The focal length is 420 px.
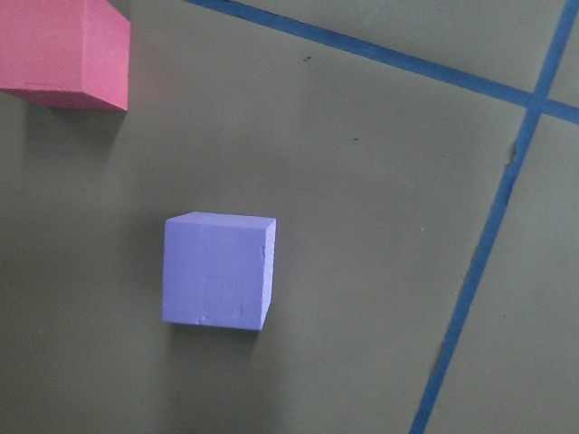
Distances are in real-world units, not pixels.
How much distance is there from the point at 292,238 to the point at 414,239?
8.7cm

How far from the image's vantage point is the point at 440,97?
28.7 centimetres

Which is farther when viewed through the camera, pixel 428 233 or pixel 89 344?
pixel 89 344

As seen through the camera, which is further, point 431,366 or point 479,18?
point 431,366

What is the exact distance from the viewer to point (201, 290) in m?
0.245

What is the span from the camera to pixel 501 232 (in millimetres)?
293

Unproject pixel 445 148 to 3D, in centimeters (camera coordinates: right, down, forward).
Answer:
(10.7, -4.6, 29.0)

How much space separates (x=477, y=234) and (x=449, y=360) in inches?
3.68

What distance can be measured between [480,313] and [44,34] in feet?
1.091

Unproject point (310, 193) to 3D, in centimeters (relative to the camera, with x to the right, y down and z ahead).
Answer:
(1.4, -1.6, 29.8)

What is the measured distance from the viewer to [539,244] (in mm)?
292

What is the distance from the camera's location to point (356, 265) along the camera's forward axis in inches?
11.83

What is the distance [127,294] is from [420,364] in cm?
22.2

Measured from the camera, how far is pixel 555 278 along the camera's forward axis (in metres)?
0.294

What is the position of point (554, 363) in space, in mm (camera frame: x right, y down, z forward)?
(189, 106, 299)

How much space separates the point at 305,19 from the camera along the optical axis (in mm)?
288

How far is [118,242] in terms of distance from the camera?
309mm

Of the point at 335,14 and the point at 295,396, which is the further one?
the point at 295,396

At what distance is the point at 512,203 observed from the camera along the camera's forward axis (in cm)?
29.1

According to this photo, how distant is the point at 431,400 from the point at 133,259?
0.795 ft

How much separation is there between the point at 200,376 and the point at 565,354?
26.6 centimetres
